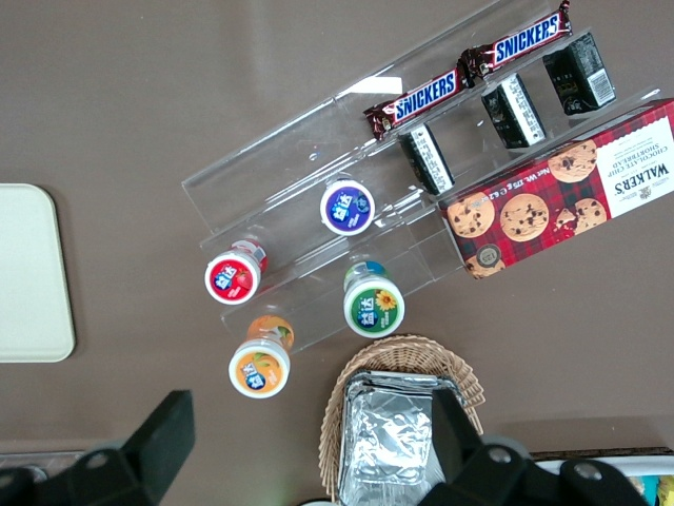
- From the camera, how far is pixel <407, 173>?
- 22.7 inches
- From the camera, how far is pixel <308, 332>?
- 22.2 inches
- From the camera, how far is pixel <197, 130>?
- 22.0 inches
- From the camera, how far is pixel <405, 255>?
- 21.9 inches
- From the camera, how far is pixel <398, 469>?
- 23.1 inches
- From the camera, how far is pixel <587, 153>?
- 15.0 inches
